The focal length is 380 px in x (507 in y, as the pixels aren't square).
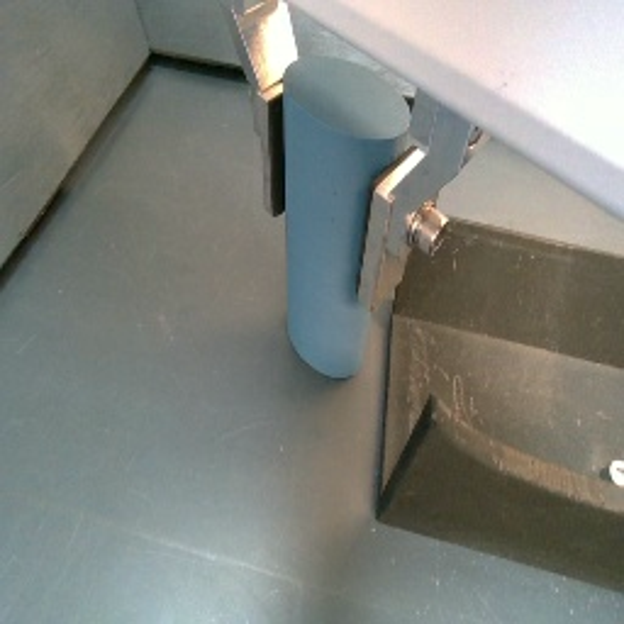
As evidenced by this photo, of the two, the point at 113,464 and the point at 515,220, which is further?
the point at 515,220

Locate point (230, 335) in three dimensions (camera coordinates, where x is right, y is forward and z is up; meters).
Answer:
(-0.038, 0.195, -0.008)

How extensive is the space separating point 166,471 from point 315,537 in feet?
0.218

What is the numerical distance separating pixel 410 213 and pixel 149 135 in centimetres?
21.8

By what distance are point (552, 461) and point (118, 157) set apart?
0.918 ft

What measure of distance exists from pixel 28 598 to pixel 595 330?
0.259m

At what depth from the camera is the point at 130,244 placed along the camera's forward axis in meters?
0.220

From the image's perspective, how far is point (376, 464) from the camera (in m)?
0.168

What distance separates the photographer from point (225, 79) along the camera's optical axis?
0.301 metres

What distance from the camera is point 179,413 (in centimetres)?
17.5

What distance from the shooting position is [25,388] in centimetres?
17.8

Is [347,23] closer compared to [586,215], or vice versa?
[347,23]

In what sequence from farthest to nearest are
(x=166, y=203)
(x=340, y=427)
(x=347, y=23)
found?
(x=166, y=203) → (x=340, y=427) → (x=347, y=23)

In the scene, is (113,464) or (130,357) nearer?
(113,464)

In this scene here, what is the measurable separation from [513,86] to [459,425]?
0.065m

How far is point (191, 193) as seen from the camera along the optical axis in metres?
0.241

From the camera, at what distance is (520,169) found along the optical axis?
26.3cm

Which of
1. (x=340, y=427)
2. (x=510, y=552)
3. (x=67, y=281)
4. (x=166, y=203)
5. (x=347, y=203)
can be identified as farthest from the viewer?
(x=166, y=203)

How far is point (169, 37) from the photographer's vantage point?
0.300m

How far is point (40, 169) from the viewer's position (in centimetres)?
22.4

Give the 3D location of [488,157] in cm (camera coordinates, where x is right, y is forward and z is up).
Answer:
(13.0, 26.8, 8.4)

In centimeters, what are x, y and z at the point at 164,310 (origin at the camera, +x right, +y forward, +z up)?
(-7.4, 20.0, 0.2)

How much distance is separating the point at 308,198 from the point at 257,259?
3.66 inches
